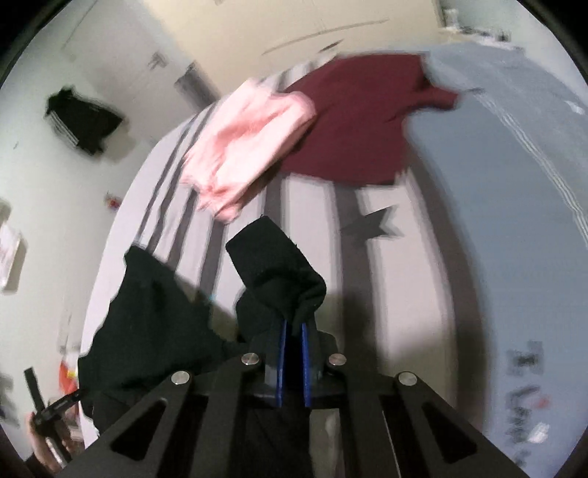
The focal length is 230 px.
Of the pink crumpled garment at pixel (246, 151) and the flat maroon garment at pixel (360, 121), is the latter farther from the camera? nope
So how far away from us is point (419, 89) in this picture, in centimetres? 28 cm
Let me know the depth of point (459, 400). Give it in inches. 5 in
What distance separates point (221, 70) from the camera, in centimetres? 100 cm
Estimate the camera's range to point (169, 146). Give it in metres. 0.71 m
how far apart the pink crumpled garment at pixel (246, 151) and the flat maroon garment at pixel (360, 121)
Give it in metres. 0.20 m
